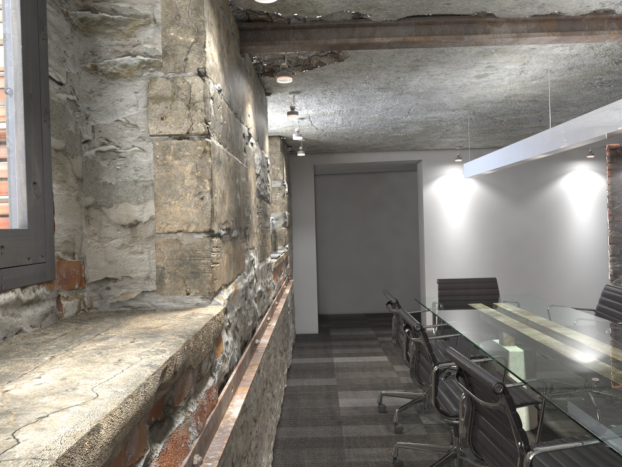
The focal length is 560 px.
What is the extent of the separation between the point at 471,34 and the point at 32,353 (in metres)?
2.05

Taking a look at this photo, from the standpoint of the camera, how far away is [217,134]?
1.72 m

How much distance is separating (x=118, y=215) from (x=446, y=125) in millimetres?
3888

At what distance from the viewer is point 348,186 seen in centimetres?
798

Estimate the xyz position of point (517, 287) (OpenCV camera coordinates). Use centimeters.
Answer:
(246, 64, 661)

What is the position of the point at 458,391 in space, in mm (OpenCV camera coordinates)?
(746, 800, 2824)

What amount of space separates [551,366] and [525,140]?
1.35 m

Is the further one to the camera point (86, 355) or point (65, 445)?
point (86, 355)

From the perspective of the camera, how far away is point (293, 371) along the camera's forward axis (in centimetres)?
494

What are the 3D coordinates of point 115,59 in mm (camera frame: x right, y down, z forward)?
(-556, -493, 1581)

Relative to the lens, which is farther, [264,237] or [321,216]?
[321,216]

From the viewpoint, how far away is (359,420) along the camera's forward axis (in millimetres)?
3682

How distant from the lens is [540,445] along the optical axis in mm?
2095

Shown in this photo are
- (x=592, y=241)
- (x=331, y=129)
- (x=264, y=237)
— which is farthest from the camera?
(x=592, y=241)

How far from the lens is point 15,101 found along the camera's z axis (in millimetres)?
1272

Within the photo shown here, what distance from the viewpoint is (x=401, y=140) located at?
577cm

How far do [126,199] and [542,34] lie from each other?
6.00 ft

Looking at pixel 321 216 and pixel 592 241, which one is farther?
pixel 321 216

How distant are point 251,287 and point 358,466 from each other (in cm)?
128

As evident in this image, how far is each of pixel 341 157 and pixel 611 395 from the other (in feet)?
16.5

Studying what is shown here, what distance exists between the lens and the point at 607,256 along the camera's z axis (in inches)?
260

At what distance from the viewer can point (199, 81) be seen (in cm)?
156

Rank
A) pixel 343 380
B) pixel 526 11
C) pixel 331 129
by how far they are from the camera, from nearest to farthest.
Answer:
pixel 526 11 → pixel 343 380 → pixel 331 129
